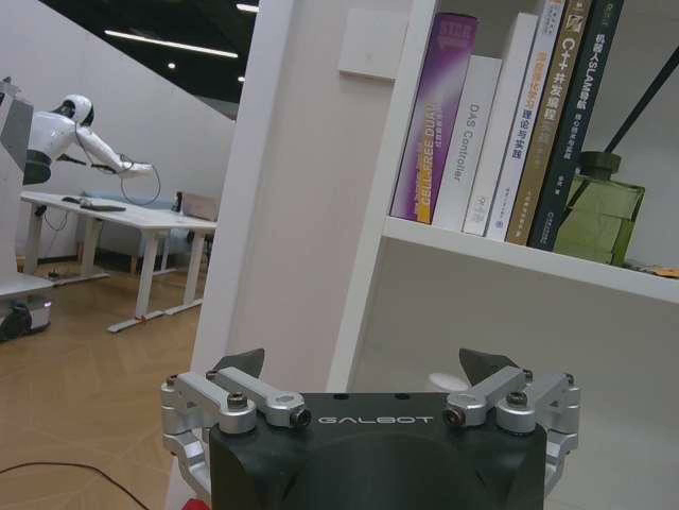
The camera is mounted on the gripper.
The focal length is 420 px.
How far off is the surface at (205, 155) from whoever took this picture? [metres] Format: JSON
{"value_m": 5.699}

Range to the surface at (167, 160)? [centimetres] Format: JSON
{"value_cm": 497.7}

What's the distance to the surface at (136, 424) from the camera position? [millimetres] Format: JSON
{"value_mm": 1802}

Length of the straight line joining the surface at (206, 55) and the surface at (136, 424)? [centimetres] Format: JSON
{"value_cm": 511.7}

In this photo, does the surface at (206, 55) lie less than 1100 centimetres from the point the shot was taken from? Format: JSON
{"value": true}

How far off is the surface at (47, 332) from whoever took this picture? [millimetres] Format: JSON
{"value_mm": 2453}

